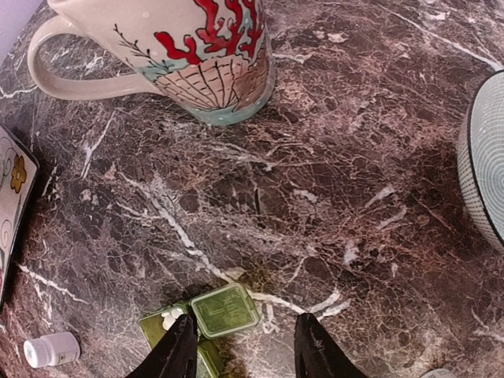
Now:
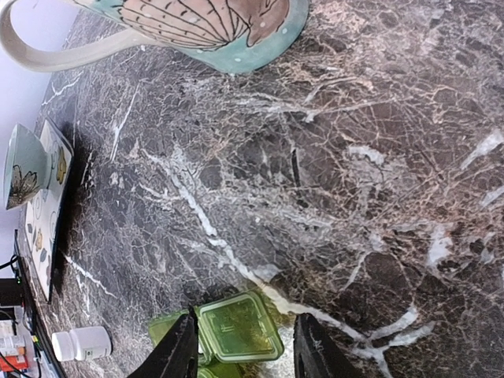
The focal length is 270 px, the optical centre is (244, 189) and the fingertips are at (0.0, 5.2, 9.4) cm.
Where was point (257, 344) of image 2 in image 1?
[240, 319]
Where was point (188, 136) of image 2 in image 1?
[168, 168]
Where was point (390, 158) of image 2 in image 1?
[320, 199]
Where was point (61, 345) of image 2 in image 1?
[37, 351]
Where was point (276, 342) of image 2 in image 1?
[256, 314]
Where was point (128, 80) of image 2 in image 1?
[102, 105]
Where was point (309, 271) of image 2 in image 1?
[266, 270]
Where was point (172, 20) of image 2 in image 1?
[192, 91]
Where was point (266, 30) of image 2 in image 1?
[248, 102]
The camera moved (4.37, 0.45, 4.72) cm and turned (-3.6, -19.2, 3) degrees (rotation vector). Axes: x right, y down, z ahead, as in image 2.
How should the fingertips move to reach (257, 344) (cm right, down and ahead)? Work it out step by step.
In image 1: (240, 319)
Lens distortion: noticeable, but triangulation still works here
Without the rotation = (240, 319) rotated by (3.6, 19.2, -3) degrees = (339, 303)
Disparity in x = 339 - 257 = 82 px
Pixels from centre = 339 - 244 = 95 px
Depth = (focal length * move right - pixels from centre * move ahead) / disparity = (270 * 4.37 - 95 * 4.72) / 82 = (1179.9 - 448.4) / 82 = 731.5 / 82 = 8.9 cm
Right of the camera: about 0.5 cm
Down from the camera: about 5.8 cm
From the fingertips = (right, down, depth) - fingertips = (0.5, 5.8, 8.9) - (0.0, 5.2, 9.4) = (0.5, 0.6, -0.5) cm
Between the fingers? yes
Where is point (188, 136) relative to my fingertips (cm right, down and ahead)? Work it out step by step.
In image 1: (168, 168)
Lens distortion: small
Without the rotation = (168, 168) rotated by (3.6, 19.2, -3) degrees = (259, 153)
Disparity in x = 259 - 188 = 71 px
Pixels from centre = 259 - 244 = 15 px
Depth = (focal length * move right - pixels from centre * move ahead) / disparity = (270 * 4.37 - 15 * 4.72) / 71 = (1179.9 - 70.8) / 71 = 1109.1 / 71 = 15.6 cm
Right of the camera = (x - centre x) * depth / focal length = (188 - 244) * 15.6 / 270 = -3.2 cm
Down from the camera = (y - centre y) * depth / focal length = (136 - 189) * 15.6 / 270 = -3.1 cm
From the fingertips = (right, down, depth) - fingertips = (-3.2, -3.1, 15.6) - (0.0, 5.2, 9.4) = (-3.2, -8.3, 6.2) cm
Between the fingers? no
